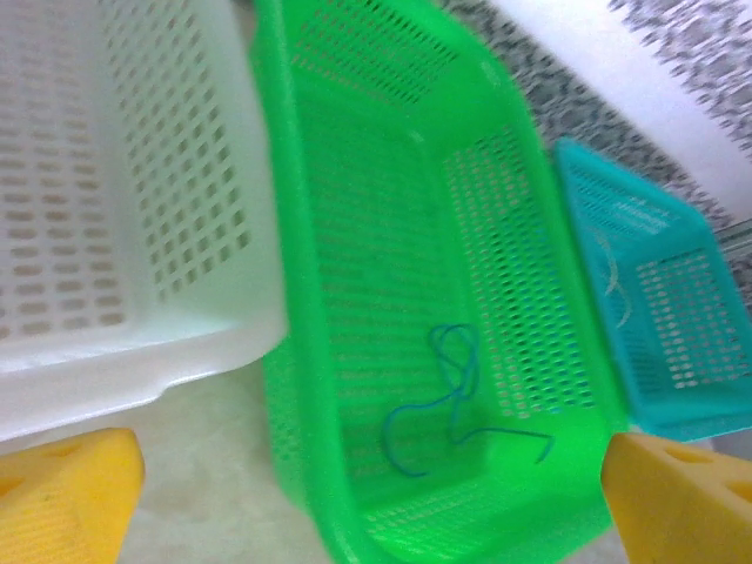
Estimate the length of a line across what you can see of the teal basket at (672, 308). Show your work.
Physical size ≈ 25.8 cm
Edge pixels: (632, 174), (711, 435)
Size in pixels = √((711 - 632)² + (435 - 174)²) = 273 px
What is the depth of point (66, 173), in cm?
24.2
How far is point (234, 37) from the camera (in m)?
0.209
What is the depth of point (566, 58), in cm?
46.2
